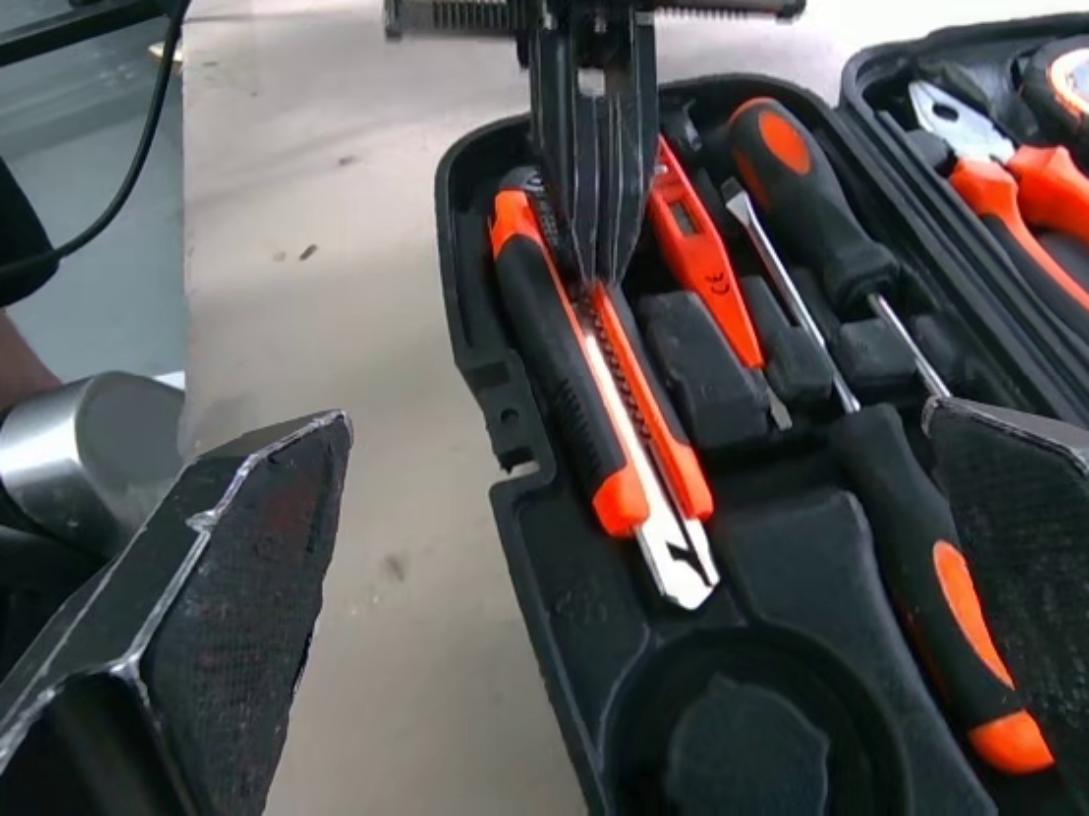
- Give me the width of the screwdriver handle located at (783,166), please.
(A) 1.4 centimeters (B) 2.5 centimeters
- (B) 2.5 centimeters
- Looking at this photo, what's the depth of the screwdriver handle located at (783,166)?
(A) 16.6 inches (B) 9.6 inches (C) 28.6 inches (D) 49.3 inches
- (B) 9.6 inches
